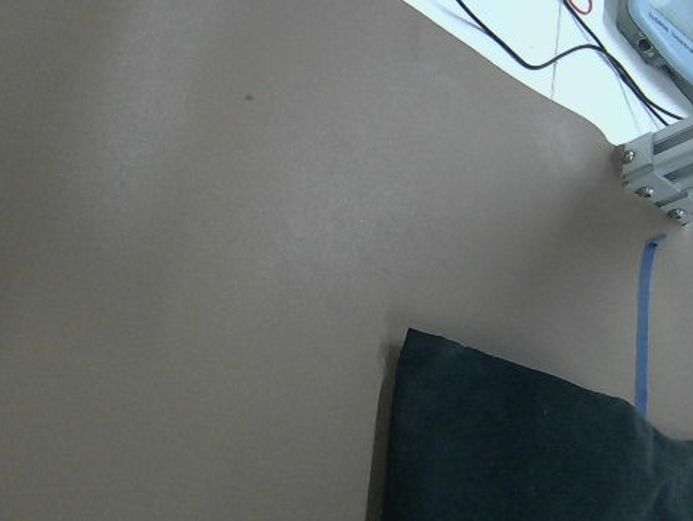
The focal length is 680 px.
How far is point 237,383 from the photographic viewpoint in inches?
10.65

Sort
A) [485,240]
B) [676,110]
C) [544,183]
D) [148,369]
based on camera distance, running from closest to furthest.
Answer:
1. [148,369]
2. [485,240]
3. [544,183]
4. [676,110]

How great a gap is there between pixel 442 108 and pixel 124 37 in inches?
7.00

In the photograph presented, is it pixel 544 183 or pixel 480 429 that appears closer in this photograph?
pixel 480 429

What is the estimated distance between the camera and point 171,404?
25.4cm

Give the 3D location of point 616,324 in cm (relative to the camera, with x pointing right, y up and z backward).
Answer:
(15.9, -3.8, -40.9)

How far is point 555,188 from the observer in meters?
0.415

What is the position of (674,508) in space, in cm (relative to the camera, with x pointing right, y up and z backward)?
(18.3, -13.8, -38.8)

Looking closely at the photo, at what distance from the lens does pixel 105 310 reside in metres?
0.250

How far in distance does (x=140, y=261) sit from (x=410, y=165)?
0.156 m

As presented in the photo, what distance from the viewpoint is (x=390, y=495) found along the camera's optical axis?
29.3 cm

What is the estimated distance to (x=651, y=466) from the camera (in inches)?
14.97

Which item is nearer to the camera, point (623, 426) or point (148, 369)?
point (148, 369)

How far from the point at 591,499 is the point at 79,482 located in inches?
9.65

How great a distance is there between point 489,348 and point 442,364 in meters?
0.037

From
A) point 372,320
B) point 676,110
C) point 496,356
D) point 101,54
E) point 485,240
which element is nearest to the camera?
point 101,54

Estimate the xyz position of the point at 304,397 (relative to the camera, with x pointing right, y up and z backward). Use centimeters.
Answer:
(-1.8, -5.7, -28.5)

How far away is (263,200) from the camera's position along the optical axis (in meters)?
0.301

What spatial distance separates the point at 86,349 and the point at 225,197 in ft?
0.287

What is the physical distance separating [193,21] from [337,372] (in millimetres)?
173

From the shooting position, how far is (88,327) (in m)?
0.245

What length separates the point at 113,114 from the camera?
0.898ft

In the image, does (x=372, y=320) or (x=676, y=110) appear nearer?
(x=372, y=320)
